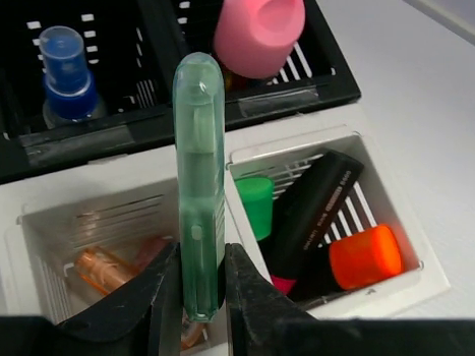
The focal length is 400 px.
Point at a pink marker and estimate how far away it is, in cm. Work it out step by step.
Pixel: (259, 26)
Opposite edges: (220, 15), (298, 37)
Size in the image = √((298 - 220)² + (37 - 15)²) = 81 px
Real size ≈ 4.0 cm
Depth = focal length · real size / size in the image = 400 · 4.0 / 81 = 19.8 cm
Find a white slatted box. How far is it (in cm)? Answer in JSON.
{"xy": [4, 237], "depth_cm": 15.2}
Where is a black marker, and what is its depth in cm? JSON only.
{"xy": [314, 206], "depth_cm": 20.0}
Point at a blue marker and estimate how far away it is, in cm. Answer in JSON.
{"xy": [67, 71], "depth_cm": 16.2}
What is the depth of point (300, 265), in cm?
21.2
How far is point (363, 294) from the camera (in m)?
0.174
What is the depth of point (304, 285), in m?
0.222
